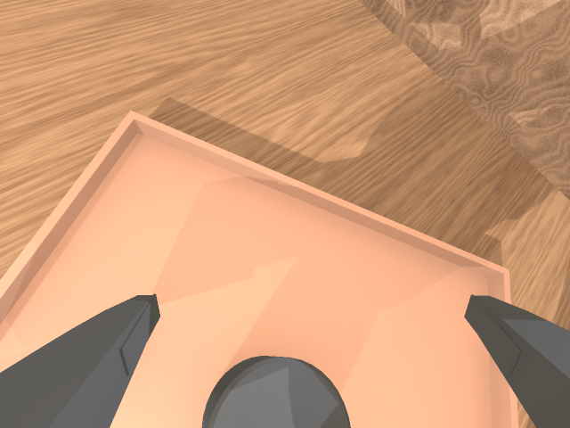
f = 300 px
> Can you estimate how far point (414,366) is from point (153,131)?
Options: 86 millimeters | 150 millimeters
150 millimeters
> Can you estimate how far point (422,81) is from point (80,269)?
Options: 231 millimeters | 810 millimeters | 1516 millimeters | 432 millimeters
231 millimeters
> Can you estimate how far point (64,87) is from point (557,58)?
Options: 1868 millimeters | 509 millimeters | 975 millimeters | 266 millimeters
509 millimeters
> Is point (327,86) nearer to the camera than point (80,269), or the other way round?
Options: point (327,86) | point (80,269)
point (80,269)
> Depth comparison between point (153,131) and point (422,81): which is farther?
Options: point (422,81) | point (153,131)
point (422,81)
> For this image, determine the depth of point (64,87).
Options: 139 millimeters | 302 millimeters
139 millimeters
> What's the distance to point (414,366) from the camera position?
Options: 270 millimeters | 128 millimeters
128 millimeters
